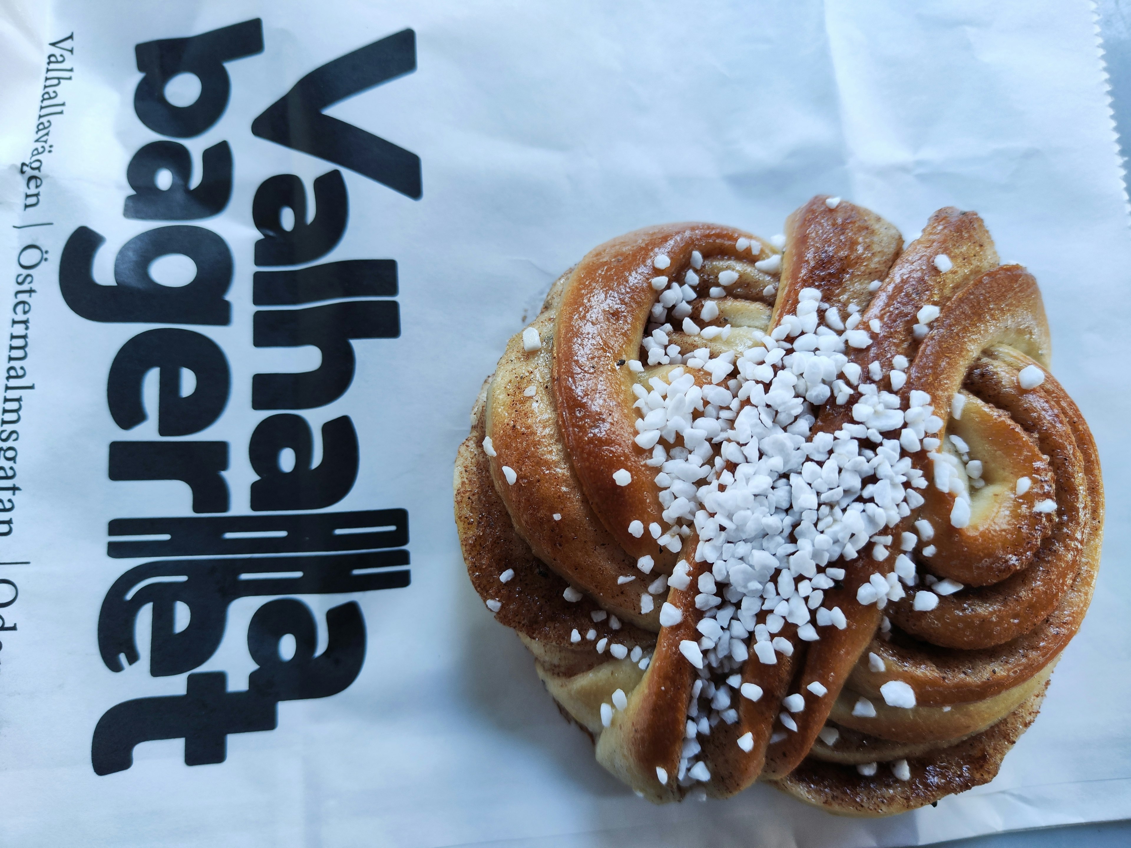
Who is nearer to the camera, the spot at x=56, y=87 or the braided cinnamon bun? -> the braided cinnamon bun
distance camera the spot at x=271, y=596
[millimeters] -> about 211 mm
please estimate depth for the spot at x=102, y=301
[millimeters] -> about 217 mm
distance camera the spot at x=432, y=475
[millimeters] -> about 219 mm
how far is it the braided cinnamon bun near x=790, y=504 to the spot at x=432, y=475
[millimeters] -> about 94 mm
